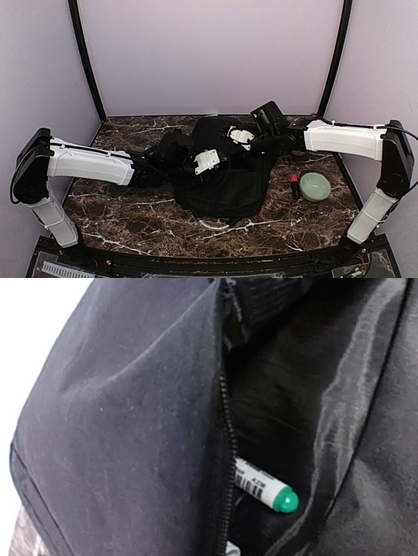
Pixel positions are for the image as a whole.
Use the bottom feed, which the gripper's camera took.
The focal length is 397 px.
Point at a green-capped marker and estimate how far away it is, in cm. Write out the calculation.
Pixel: (266, 488)
Edges: (256, 499), (271, 475)
Span in the image = √((271 - 256)² + (499 - 475)²) = 28 px
Real span ≈ 1.2 cm
Distance = focal length · real span / span in the image = 397 · 1.2 / 28 = 17.0 cm
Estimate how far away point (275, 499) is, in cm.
15.7
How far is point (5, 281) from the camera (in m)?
0.424
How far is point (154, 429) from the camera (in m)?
0.123
